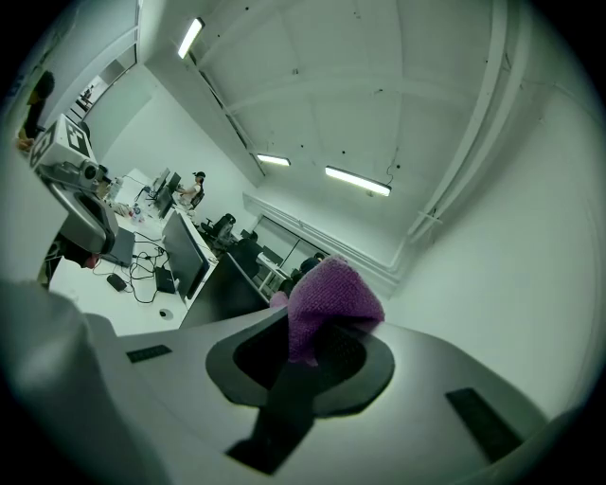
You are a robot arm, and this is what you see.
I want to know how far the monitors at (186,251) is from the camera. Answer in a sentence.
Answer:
Measured from the camera, the monitors at (186,251) is 2.2 feet away.
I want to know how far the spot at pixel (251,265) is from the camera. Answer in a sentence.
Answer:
Measured from the camera, the spot at pixel (251,265) is 4.5 feet away.
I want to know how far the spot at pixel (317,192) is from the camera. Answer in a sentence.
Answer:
Measured from the camera, the spot at pixel (317,192) is 13.6 feet away.
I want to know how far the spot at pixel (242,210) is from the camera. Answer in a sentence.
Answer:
Measured from the camera, the spot at pixel (242,210) is 17.2 feet away.
